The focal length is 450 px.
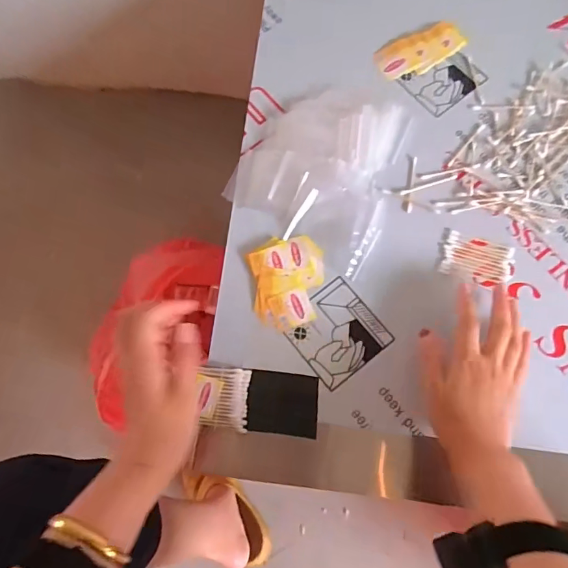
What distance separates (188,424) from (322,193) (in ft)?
0.957

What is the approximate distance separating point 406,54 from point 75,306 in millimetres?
874

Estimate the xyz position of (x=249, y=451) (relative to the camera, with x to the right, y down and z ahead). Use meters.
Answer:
(-0.064, 0.312, 0.838)

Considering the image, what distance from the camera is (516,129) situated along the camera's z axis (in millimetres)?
544

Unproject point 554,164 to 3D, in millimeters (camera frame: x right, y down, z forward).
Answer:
(319, -140, 530)

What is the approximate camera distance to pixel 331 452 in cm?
85.0

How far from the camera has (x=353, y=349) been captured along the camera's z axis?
0.483 metres

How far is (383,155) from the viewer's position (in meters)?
0.538

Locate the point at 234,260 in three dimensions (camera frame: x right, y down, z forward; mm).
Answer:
(-56, -27, 510)

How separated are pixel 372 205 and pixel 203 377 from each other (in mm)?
267

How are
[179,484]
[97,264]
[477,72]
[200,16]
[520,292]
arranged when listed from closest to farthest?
[520,292] → [477,72] → [179,484] → [200,16] → [97,264]

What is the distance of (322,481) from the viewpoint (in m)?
0.845

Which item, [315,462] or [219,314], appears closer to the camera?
[219,314]

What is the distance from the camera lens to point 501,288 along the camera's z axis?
463 millimetres

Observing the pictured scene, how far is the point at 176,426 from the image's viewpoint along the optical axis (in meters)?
0.354

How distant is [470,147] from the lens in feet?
1.777

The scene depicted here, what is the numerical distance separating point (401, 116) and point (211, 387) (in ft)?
1.277

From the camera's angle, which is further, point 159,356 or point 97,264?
point 97,264

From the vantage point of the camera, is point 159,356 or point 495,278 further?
point 495,278

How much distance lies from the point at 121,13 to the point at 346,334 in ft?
2.684

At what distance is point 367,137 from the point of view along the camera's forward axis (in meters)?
0.534

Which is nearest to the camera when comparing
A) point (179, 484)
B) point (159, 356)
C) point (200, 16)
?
point (159, 356)

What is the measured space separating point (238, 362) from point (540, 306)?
1.090 feet
